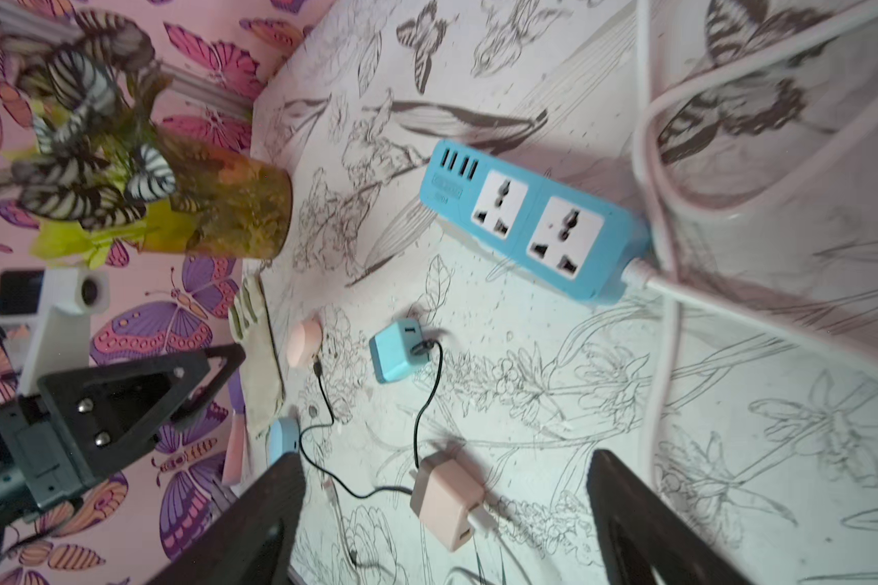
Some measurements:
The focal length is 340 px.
The gap between the jaw tips and the pink oval case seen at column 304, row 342 is about 14.1 in.
The remaining forward travel before the fingers are even with the pink adapter is 3.3 in.
Getting the TCP in line with the pink adapter takes 0.1 in right and 5.6 in down.
